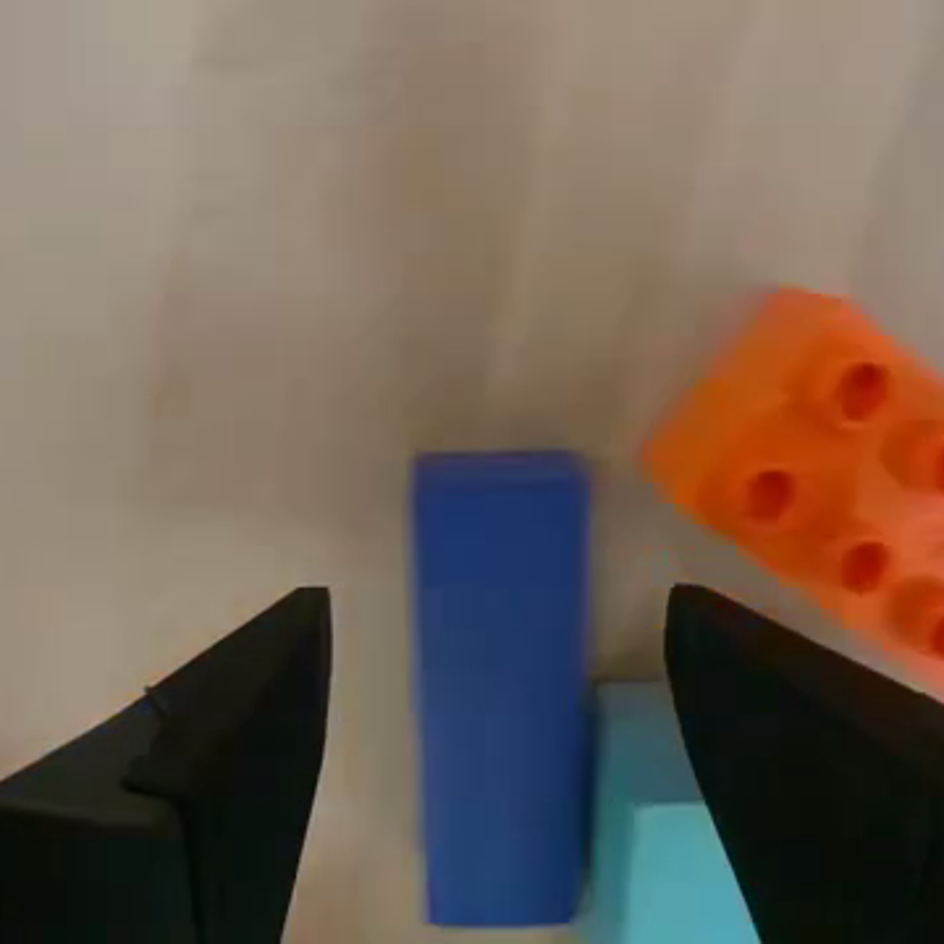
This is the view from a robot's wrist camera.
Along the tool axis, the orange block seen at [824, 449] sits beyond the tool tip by 0.5 inches.
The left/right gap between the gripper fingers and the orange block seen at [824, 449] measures 1.8 inches right.
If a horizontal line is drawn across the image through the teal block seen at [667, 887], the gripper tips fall above it.
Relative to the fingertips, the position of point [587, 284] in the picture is higher.
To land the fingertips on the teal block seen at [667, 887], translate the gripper 1.1 inches right, 1.7 inches down and 0.1 inches back.
